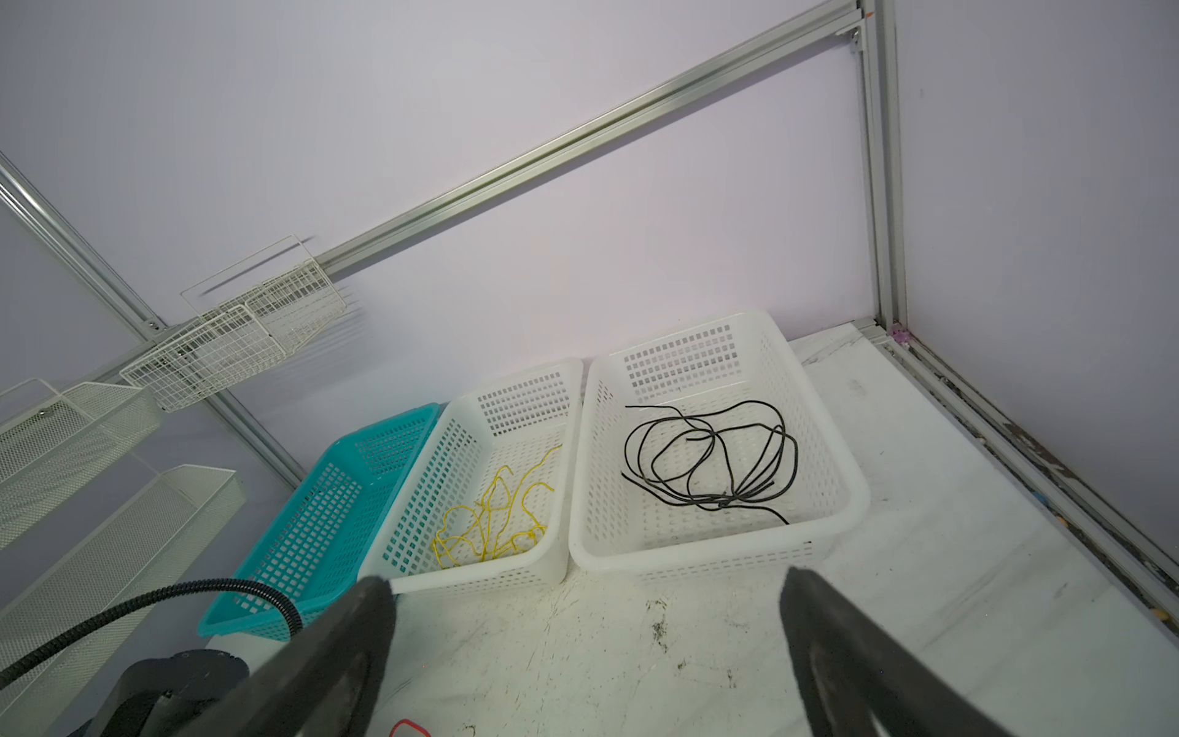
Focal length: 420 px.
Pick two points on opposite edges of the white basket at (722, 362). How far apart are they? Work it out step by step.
True span ~ 26.7 cm
Opposite edges: (577, 459), (838, 431)
Apparent span = sqrt((838 - 577)**2 + (459 - 431)**2) = 262 px
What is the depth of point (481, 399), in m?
0.740
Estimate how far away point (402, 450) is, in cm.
80.3
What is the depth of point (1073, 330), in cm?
36.5
